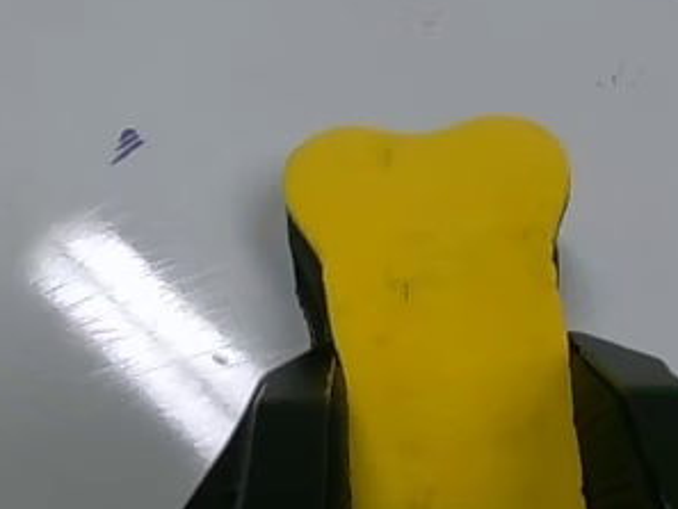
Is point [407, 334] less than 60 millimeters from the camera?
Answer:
No
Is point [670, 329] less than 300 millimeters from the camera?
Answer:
Yes
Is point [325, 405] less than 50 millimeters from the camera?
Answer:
No
